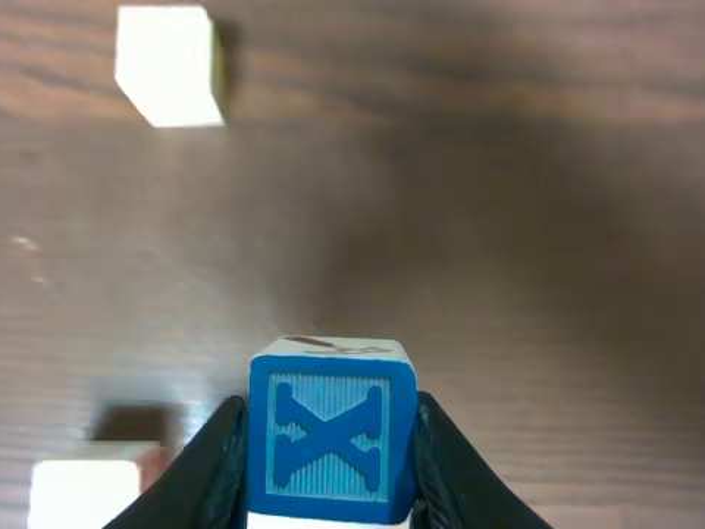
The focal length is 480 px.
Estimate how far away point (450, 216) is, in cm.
19.0
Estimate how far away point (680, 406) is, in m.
0.179
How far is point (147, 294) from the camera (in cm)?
18.4
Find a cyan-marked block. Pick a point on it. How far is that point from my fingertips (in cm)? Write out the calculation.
Where the fingertips would meet: at (319, 437), depth ≈ 9.5 cm
Cyan-marked block: at (332, 384), depth ≈ 8.4 cm
Forward = object depth − fingertip depth = 8.4 − 9.5 = -1.1 cm
Right of the fingertips ≈ 0.2 cm
Down from the fingertips ≈ -1.3 cm
Distance = √(forward² + right² + down²) = √((-1.1)² + 0.2² + (-1.3)²) = 1.7 cm
